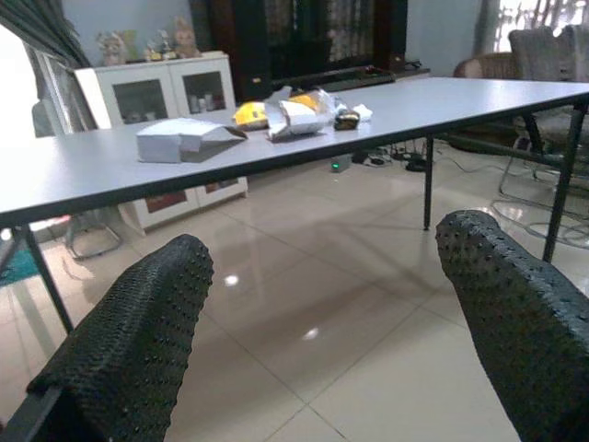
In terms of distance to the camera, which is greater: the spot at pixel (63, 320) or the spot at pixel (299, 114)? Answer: the spot at pixel (63, 320)
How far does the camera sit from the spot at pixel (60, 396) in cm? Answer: ~6.9cm
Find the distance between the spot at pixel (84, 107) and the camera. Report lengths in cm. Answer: ~179.3cm
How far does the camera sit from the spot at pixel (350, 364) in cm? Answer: ~106.8cm
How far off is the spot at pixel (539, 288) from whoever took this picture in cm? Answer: ~6.8cm
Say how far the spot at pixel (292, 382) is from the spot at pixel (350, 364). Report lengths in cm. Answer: ~17.3cm
